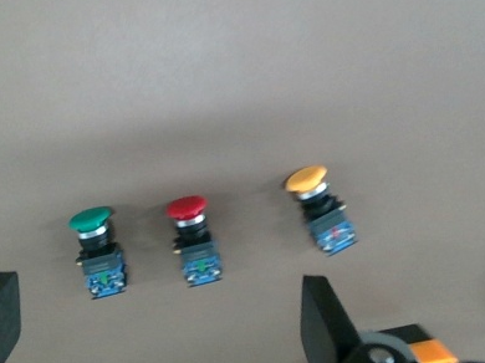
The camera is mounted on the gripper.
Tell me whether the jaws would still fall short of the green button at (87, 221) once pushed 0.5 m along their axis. No
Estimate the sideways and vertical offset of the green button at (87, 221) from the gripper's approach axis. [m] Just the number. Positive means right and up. (-0.087, -0.073)
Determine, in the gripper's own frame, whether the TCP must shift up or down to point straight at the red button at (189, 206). down
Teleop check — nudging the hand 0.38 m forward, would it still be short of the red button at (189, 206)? No
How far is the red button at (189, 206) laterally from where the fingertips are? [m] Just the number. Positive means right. 0.007
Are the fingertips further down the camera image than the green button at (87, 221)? Yes
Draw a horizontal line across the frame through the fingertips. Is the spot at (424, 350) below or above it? Below
